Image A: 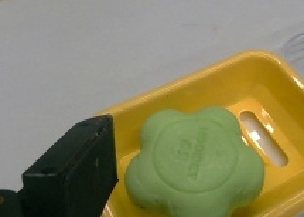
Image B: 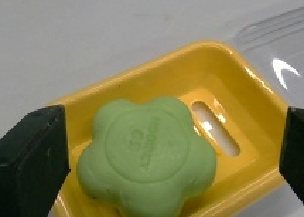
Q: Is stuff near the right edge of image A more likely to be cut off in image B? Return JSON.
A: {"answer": "no"}
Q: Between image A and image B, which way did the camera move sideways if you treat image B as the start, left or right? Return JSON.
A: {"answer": "left"}
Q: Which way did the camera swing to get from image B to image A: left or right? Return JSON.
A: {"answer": "left"}
